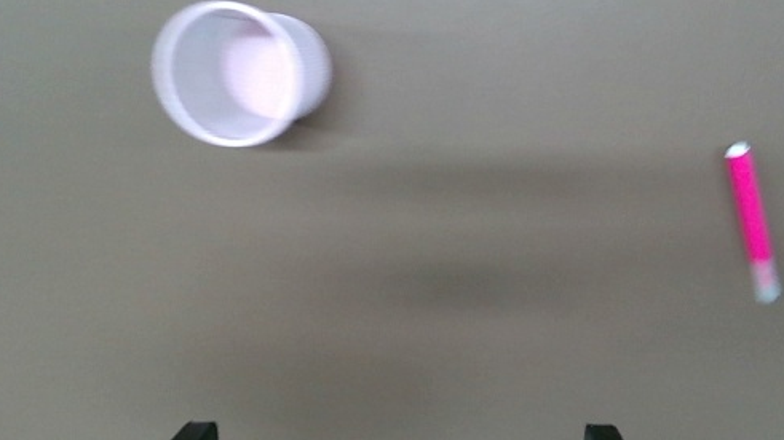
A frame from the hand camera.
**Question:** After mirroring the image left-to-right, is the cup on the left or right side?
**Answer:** Right.

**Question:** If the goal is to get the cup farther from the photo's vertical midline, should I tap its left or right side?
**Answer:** Right.

